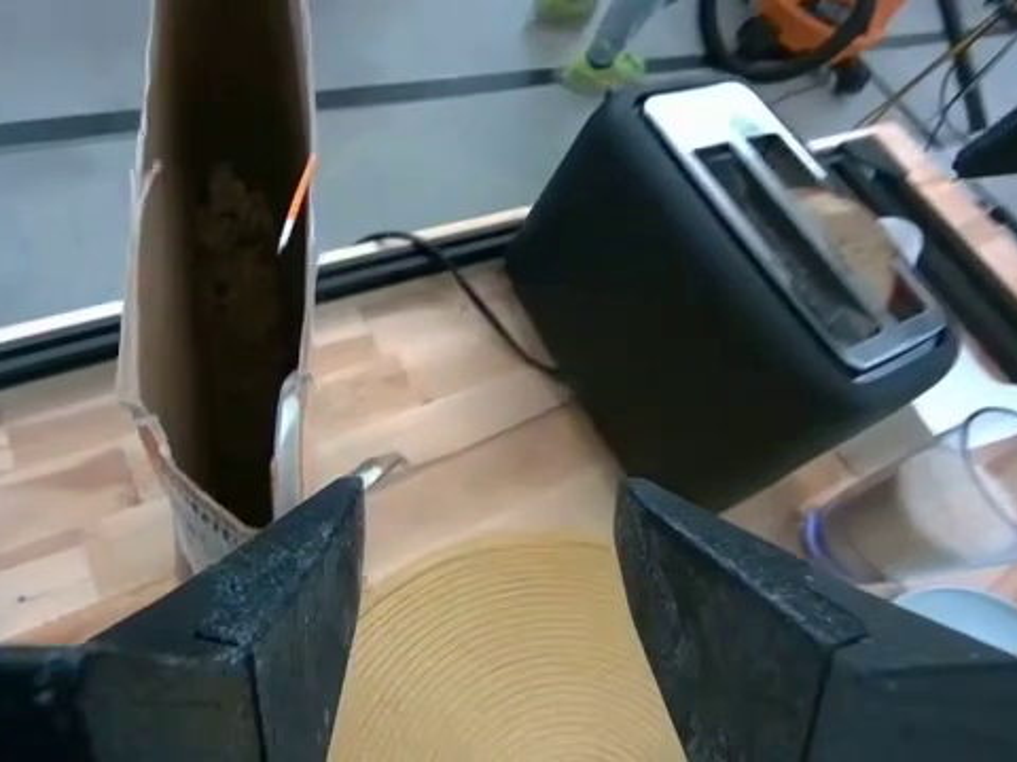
What's the minimum gripper opening that fits around the toaster? I need it in mm. No need to be exact. Leave out the unit.
204
What depth does the camera see the toaster at? I need it in mm. No need to be exact. Leave out the unit.
360
